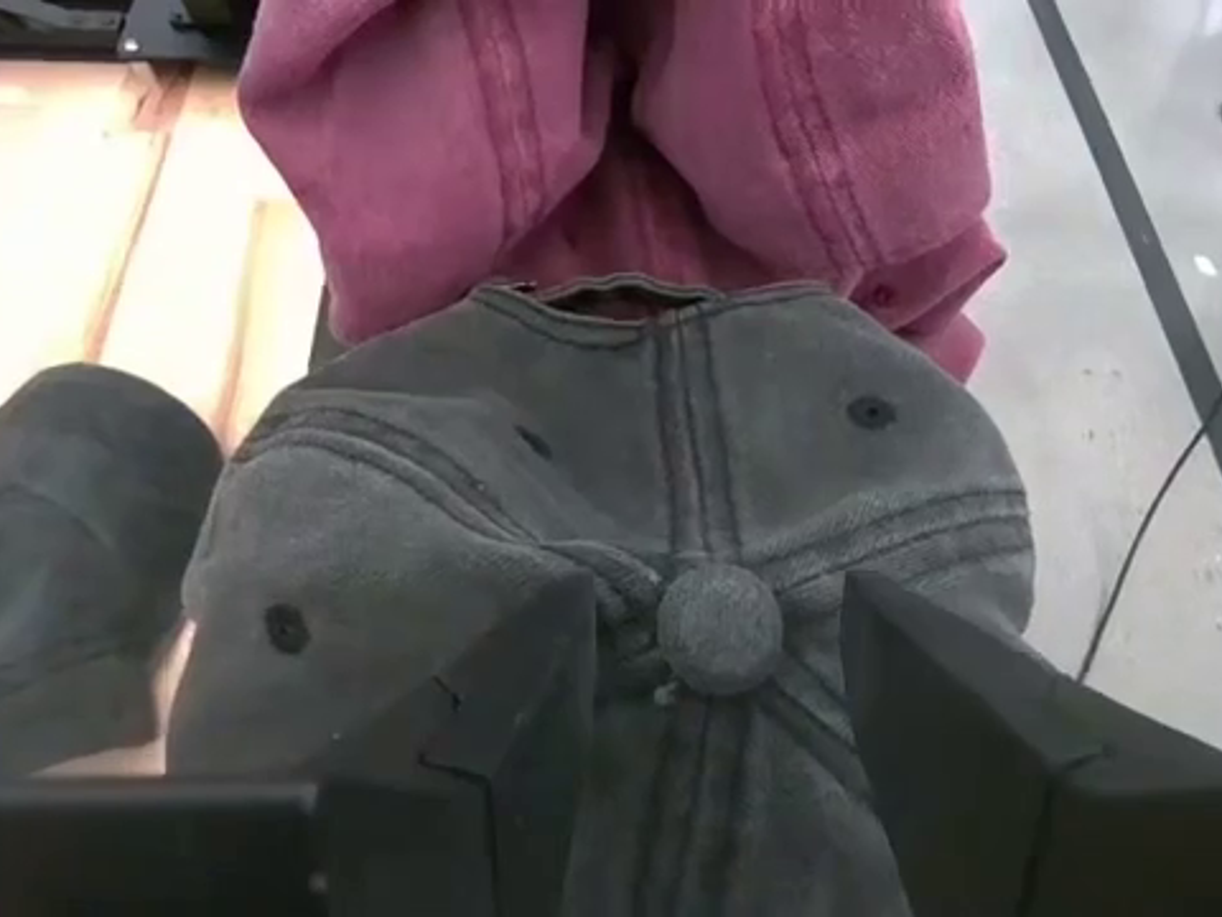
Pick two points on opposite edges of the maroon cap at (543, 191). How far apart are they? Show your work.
Actual span ≈ 16.4 cm
Opposite edges: (291, 191), (989, 191)
Apparent span = 989 - 291 = 698 px
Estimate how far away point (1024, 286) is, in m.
1.640
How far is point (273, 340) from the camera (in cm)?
47.8
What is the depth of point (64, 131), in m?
0.545
